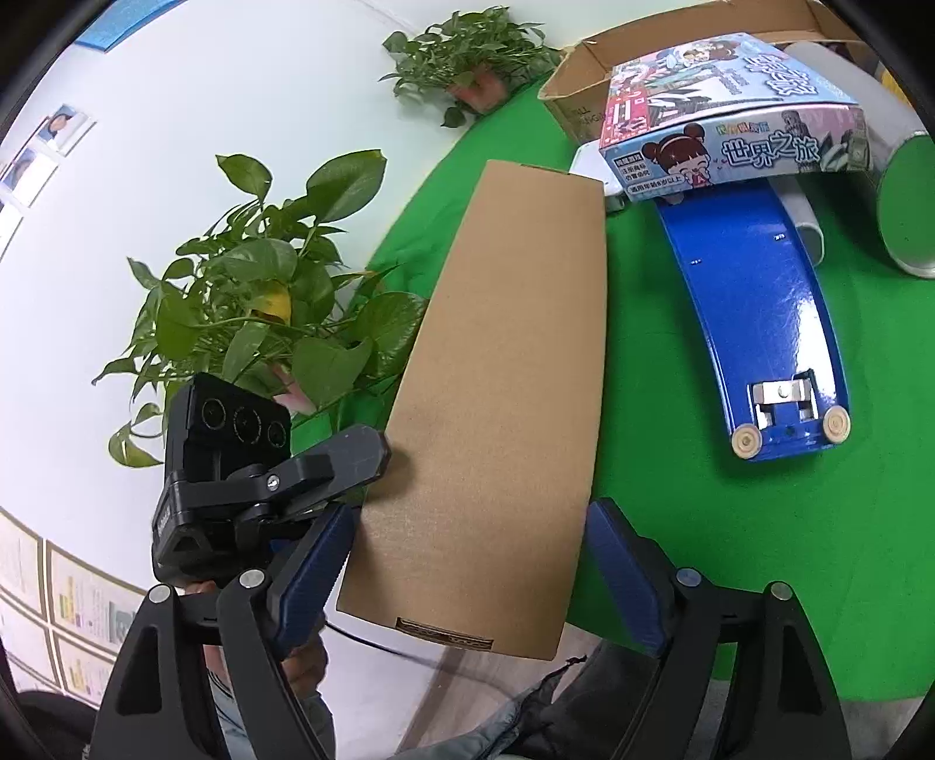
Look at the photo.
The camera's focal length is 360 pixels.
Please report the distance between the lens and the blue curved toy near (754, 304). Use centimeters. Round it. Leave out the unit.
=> 10
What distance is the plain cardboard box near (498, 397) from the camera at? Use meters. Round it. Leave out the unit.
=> 0.13
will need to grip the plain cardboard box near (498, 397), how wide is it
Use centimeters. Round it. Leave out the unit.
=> 8
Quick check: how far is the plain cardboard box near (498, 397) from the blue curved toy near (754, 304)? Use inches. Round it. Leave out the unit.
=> 4
